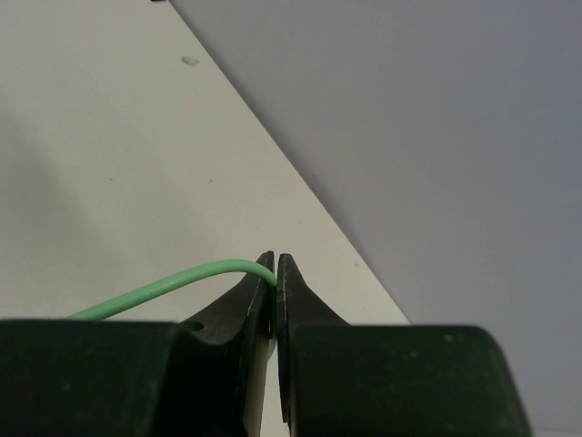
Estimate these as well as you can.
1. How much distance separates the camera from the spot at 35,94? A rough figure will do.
53 centimetres.
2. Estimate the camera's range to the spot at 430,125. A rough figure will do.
49 centimetres.
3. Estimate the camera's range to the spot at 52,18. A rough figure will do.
59 centimetres.
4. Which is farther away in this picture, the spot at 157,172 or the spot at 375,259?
The spot at 375,259.
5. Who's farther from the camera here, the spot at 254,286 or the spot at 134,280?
The spot at 134,280.
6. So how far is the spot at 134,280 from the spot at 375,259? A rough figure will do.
42 centimetres.
